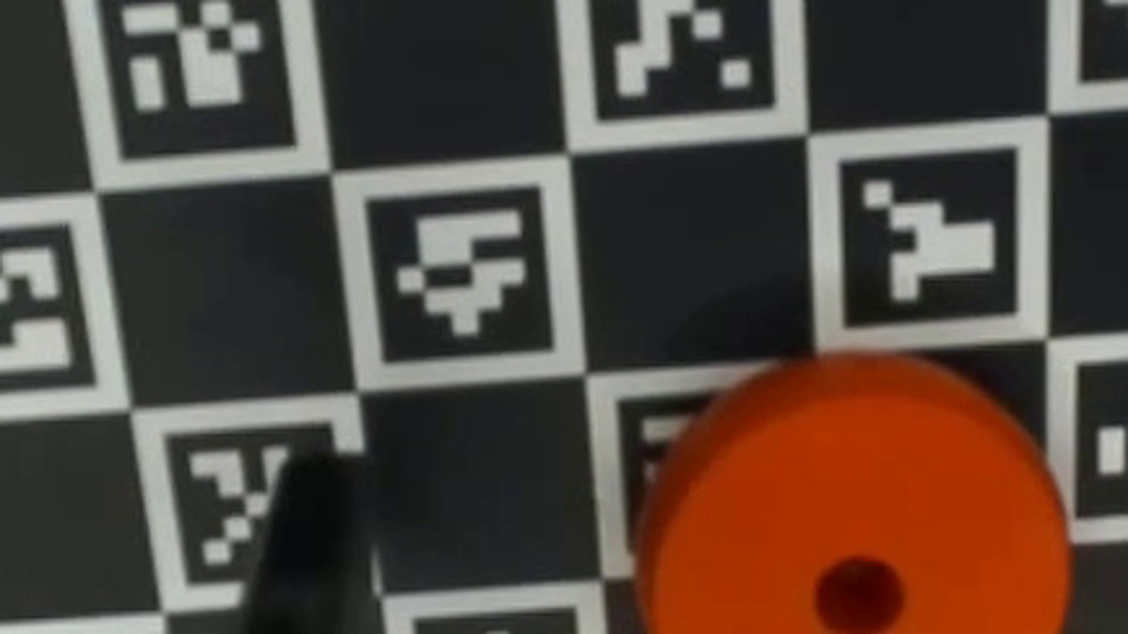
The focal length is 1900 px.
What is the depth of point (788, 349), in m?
0.166
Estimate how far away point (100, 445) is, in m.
0.169
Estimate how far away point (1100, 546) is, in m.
0.172
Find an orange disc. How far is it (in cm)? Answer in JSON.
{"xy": [851, 526], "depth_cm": 16.0}
